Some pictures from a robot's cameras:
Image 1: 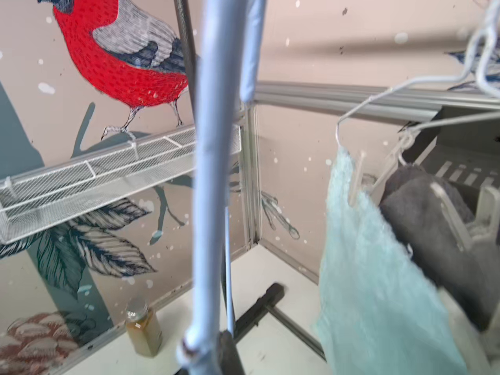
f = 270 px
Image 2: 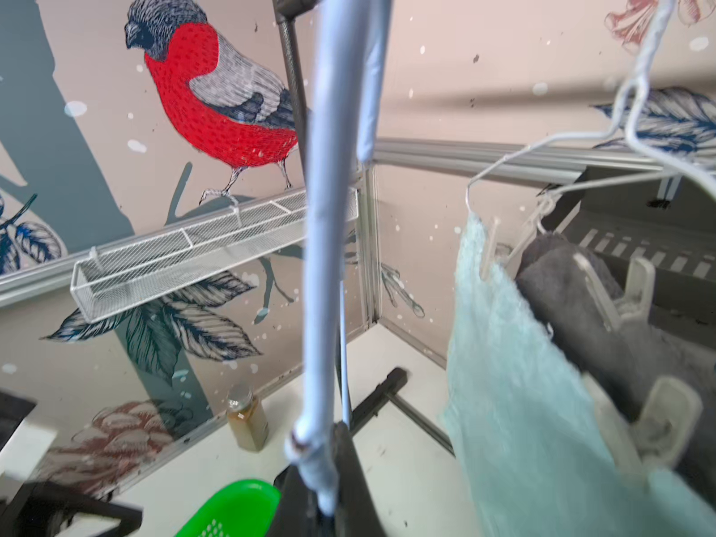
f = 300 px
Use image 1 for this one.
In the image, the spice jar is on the left.
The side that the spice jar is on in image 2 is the left.
